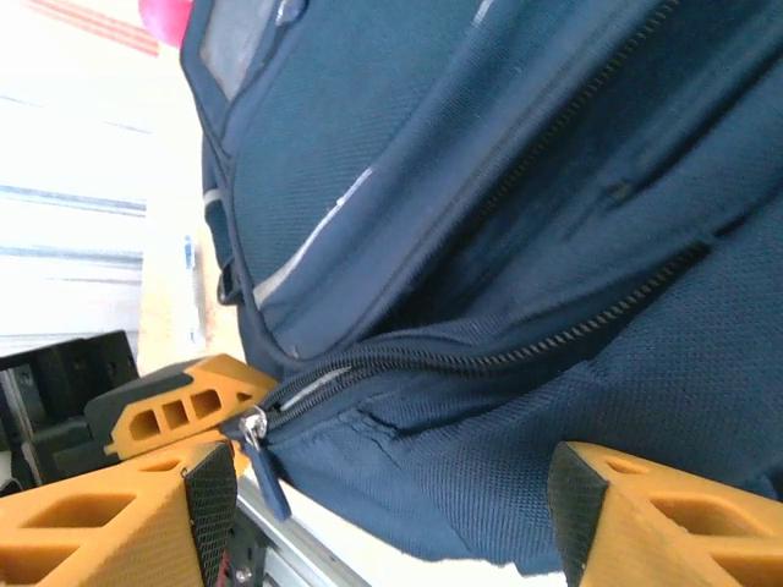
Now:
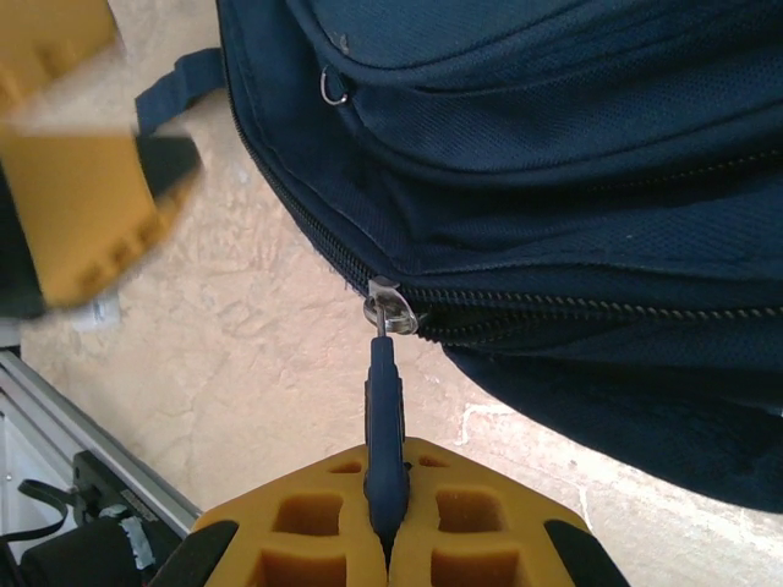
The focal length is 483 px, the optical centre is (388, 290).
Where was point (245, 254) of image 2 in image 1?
hidden
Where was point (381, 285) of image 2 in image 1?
moved
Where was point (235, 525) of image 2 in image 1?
on the gripper
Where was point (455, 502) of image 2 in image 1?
on the gripper
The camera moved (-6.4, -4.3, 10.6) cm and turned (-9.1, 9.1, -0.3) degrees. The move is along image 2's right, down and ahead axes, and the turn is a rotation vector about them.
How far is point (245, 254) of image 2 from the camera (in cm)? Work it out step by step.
Same point in image 1: hidden, so can't triangulate
Estimated depth ≈ 25.5 cm
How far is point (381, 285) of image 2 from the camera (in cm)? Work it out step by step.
Same point in image 1: it moved, so can't triangulate
Estimated depth ≈ 11.5 cm
